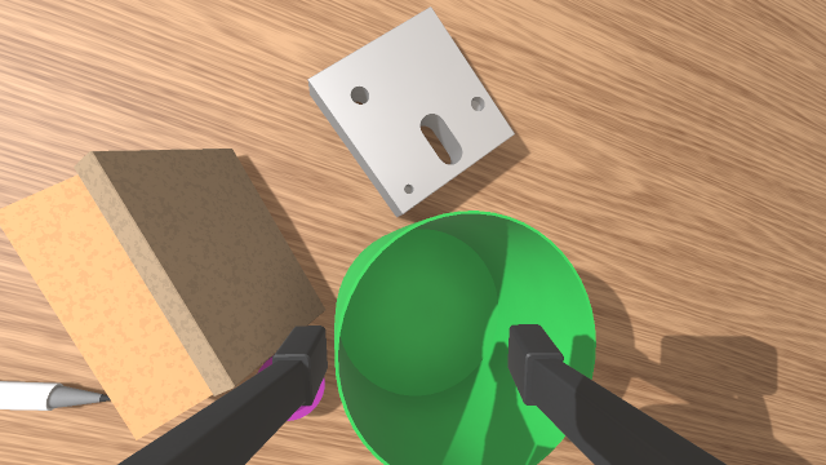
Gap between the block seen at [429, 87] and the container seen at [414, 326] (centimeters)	0.8
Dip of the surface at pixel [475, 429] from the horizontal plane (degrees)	89
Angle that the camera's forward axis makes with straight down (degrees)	13
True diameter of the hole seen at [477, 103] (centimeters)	1.0
